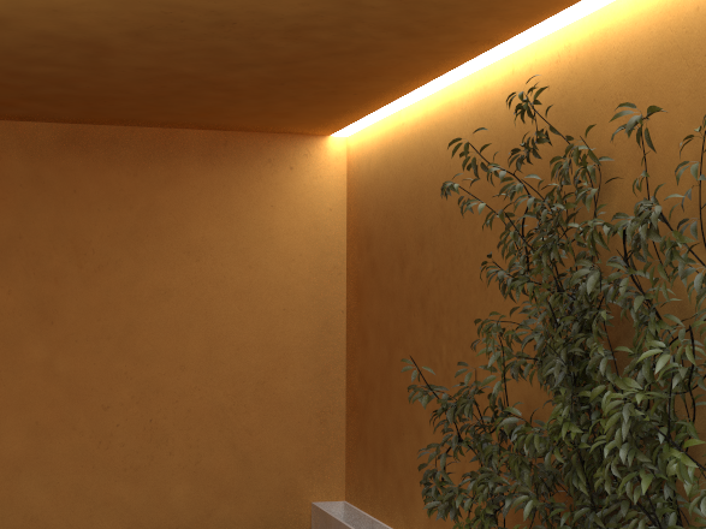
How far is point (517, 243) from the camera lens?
4653 millimetres

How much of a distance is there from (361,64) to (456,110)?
68cm

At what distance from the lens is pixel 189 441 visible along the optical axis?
7.23 meters

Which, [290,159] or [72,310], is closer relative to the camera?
[72,310]

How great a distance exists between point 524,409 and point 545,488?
702 millimetres

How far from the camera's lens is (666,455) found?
3.18 m

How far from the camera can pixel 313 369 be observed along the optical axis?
7.52 meters

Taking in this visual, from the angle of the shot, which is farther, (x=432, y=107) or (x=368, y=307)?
(x=368, y=307)

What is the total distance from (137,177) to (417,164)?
79.9 inches

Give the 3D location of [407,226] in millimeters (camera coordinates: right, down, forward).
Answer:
(324, -228, 6492)

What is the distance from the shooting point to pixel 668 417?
3435 millimetres

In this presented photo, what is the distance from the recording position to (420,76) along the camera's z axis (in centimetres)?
570

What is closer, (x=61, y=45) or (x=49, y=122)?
(x=61, y=45)

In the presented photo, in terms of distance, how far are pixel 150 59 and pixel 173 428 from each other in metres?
2.90

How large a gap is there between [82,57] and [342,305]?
3.02 meters

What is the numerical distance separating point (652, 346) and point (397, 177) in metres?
3.24

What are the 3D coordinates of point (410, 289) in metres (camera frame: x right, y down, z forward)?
(0.34, 0.15, 6.42)

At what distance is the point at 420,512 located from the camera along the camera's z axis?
6201 mm

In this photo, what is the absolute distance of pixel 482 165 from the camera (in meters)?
4.79

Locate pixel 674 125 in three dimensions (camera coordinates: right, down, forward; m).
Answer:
(1.15, -0.50, 3.95)

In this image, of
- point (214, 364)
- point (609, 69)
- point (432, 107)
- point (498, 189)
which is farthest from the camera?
point (214, 364)

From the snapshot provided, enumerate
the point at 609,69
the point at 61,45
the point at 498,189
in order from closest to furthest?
the point at 609,69, the point at 61,45, the point at 498,189

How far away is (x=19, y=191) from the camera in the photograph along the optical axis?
6.95 metres
